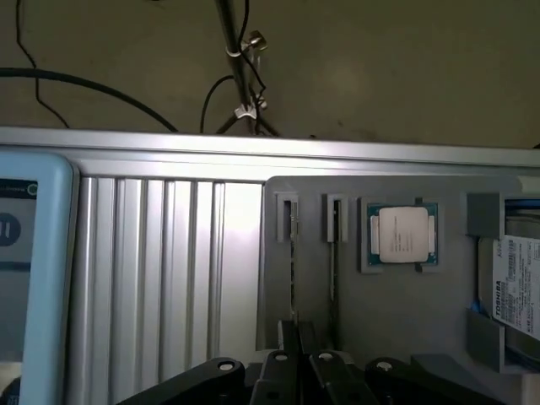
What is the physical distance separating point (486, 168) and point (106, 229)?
317 millimetres

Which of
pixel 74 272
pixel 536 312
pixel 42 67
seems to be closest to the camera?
pixel 536 312

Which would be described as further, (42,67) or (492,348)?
(42,67)

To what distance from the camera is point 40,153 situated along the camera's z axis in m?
0.24

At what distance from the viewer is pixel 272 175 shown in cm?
26.9

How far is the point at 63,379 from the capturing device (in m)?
0.25

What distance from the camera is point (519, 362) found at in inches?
8.88

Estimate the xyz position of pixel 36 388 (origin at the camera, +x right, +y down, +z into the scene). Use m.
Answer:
(-0.163, 0.128, 0.231)

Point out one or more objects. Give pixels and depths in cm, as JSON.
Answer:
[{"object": "ribbed metal table", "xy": [227, 254], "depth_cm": 27.0}, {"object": "dim floor", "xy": [380, 68], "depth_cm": 112.5}]

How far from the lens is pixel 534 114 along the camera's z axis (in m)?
1.14

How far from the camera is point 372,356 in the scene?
0.27 meters

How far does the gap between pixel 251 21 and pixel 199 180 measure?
104.0 centimetres

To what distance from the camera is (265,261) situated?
264 millimetres

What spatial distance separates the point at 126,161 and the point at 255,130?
520 millimetres

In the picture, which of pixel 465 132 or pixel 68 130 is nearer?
pixel 68 130

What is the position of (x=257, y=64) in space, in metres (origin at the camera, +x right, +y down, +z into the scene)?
(-0.039, -0.476, 1.110)

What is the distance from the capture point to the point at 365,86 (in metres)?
1.12

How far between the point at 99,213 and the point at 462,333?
30.8 centimetres
